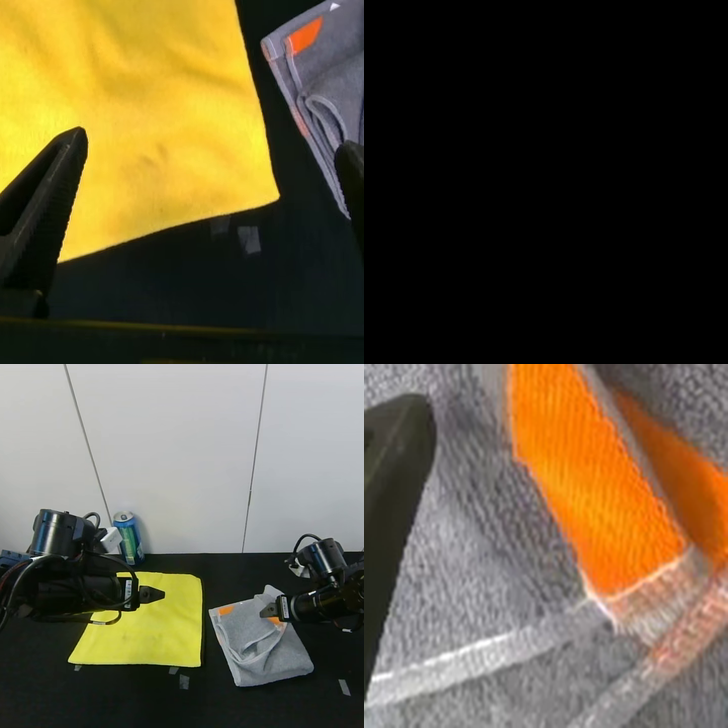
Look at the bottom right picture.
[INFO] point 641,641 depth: 140 mm.
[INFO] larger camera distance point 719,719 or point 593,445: Point 719,719.
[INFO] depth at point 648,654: 141 mm.
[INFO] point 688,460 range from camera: 129 mm.
